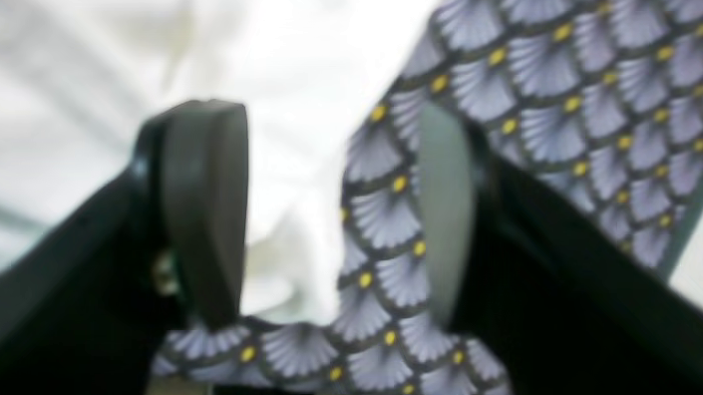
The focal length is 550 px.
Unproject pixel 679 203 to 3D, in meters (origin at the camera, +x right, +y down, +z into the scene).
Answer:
(0.163, 0.003, 0.278)

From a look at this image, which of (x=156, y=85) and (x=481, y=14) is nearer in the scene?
(x=156, y=85)

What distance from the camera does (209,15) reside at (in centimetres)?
13.6

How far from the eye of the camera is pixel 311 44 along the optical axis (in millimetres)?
147

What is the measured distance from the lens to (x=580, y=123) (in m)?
0.233

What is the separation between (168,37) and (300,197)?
0.062m

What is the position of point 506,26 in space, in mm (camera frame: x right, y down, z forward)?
(58, -65, 207)

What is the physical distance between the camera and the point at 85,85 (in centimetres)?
12.1

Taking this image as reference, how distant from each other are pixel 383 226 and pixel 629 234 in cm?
13.4

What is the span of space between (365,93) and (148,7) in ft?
0.197

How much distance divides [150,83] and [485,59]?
0.130m

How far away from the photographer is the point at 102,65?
0.120 meters

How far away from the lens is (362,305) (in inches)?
8.66

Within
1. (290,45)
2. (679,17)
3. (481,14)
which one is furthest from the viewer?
(679,17)

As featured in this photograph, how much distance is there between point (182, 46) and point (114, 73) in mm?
18

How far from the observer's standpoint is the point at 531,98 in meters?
0.221

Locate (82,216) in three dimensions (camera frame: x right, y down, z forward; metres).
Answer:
(-0.041, 0.003, 0.081)

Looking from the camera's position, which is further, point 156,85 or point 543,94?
point 543,94

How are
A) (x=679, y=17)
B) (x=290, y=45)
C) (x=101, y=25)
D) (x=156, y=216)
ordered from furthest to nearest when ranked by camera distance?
(x=679, y=17) → (x=290, y=45) → (x=101, y=25) → (x=156, y=216)

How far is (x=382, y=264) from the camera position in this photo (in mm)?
219

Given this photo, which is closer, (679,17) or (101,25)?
(101,25)

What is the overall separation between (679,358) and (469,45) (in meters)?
0.164

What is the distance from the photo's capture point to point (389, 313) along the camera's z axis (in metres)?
0.226
